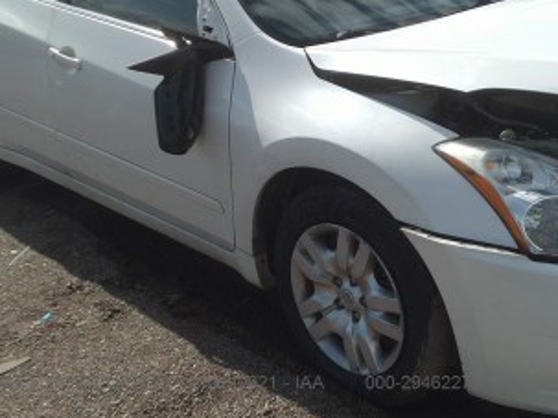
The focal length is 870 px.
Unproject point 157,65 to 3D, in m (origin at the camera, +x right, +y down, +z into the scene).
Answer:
(-0.41, -0.48, 2.93)

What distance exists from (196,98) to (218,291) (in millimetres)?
973

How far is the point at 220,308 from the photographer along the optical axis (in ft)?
11.5

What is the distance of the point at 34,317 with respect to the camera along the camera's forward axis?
3.55 meters

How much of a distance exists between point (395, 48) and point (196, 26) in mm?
811

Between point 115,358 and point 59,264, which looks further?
point 59,264

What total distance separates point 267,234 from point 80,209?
1.84 meters

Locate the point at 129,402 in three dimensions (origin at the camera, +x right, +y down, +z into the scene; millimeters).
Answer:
(-487, 635, 2955)

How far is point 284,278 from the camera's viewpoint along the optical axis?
293 cm

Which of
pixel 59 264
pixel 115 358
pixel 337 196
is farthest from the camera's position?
pixel 59 264

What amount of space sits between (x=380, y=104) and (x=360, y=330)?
28.1 inches

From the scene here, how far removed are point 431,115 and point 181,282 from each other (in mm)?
1619

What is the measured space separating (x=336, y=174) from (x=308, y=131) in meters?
0.17

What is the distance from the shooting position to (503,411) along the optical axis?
274cm

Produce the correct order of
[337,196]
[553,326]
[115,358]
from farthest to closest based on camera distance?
[115,358], [337,196], [553,326]

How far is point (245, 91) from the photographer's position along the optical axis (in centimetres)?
287

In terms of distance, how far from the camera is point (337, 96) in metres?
2.62

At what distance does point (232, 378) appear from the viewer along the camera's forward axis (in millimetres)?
3033

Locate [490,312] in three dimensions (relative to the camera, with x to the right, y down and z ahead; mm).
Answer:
(559, 272, 2261)

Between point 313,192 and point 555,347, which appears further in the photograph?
point 313,192

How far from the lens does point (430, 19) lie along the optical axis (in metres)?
3.07

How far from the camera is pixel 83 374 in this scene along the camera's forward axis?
313 cm

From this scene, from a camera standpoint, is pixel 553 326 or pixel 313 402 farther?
pixel 313 402
